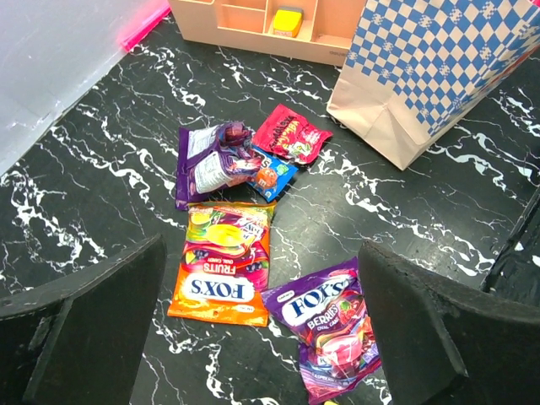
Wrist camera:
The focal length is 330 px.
how wide would u say the red packet located at x=285, y=135 is
Tell me briefly.
Answer:
10.3 cm
Give me the direct distance from the purple packet located at x=216, y=160 to the red packet located at x=285, y=135. Tell me briefly.
Answer:
Straight line: 13.7 cm.
